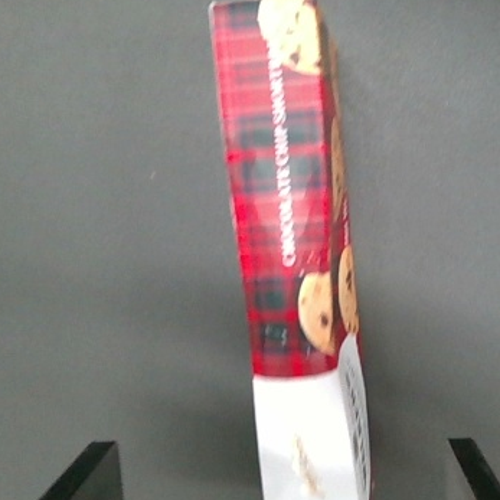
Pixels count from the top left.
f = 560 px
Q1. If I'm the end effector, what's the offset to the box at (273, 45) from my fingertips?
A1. 0.4cm to the left / 12.3cm up / 5.8cm forward

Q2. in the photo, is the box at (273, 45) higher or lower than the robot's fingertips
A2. higher

